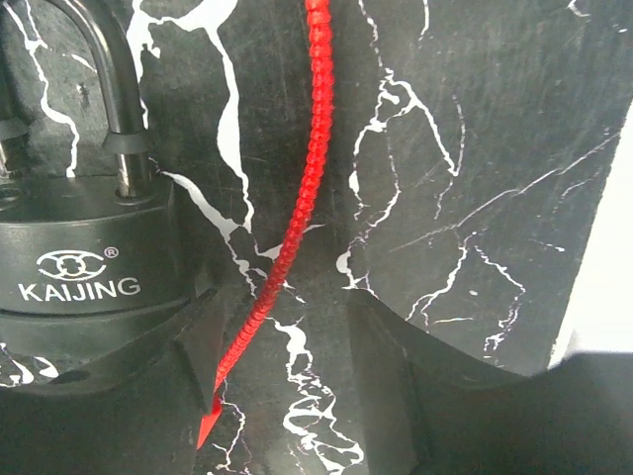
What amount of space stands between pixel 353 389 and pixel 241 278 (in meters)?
0.089

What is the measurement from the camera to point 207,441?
0.218 metres

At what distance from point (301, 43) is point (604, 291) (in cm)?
16.1

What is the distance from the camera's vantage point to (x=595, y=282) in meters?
0.179

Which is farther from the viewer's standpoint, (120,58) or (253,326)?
(253,326)

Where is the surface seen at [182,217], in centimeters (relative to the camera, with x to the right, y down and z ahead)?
(-4.2, -0.6, 13.3)

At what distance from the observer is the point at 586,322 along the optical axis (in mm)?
195

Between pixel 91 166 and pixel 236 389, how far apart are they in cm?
11.9

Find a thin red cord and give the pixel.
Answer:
(307, 169)

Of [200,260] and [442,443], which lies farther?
[200,260]

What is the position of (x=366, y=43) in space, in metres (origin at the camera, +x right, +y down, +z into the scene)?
(0.013, -0.049, 0.110)

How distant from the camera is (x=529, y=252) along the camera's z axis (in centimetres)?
16.4

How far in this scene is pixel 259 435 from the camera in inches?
8.68

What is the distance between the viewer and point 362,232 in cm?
14.7

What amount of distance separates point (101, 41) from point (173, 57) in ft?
0.061

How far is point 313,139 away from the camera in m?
0.119

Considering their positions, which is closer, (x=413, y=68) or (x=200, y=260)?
(x=413, y=68)

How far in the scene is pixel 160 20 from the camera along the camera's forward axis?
9.9cm
